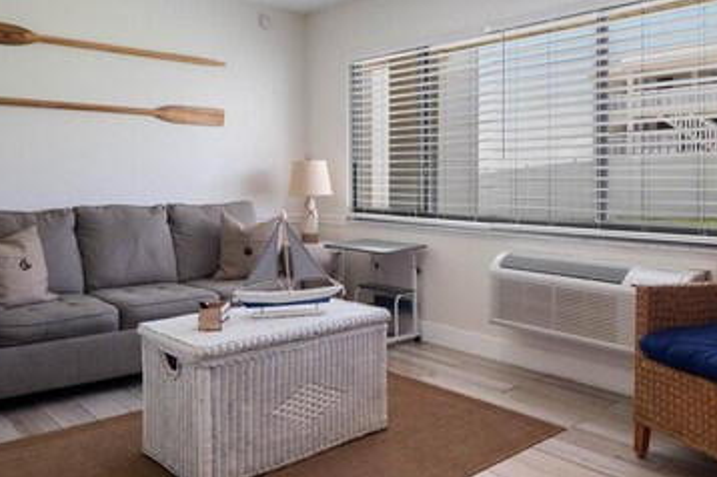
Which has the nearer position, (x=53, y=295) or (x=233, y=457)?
(x=233, y=457)

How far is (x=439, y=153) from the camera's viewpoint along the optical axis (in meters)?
4.33

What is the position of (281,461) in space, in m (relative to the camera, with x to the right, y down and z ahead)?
(-0.29, 0.84, 2.48)

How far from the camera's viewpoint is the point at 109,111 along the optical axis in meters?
4.12

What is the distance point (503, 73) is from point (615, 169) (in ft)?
3.06

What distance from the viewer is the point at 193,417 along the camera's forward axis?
7.48 feet

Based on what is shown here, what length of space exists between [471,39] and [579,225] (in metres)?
1.37

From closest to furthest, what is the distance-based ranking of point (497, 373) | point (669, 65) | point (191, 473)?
point (191, 473) → point (669, 65) → point (497, 373)

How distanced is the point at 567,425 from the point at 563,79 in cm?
184

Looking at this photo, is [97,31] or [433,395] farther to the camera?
[97,31]

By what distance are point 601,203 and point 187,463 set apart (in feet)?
7.94

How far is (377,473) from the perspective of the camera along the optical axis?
96.6 inches

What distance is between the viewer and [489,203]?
13.2 feet

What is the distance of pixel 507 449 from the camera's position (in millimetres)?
2678

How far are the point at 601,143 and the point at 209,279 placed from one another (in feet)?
8.24

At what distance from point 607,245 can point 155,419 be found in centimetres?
235

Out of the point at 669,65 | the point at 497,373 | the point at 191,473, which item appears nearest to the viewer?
the point at 191,473

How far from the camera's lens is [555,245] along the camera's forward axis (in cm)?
360

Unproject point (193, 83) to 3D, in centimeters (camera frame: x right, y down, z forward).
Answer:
(-118, -111, 452)

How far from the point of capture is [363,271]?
15.6 ft

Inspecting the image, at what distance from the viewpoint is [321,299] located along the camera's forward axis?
2.74 meters

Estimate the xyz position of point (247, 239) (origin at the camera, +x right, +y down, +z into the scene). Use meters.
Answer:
(-0.72, 0.00, 4.17)

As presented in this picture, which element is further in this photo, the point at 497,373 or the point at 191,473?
the point at 497,373
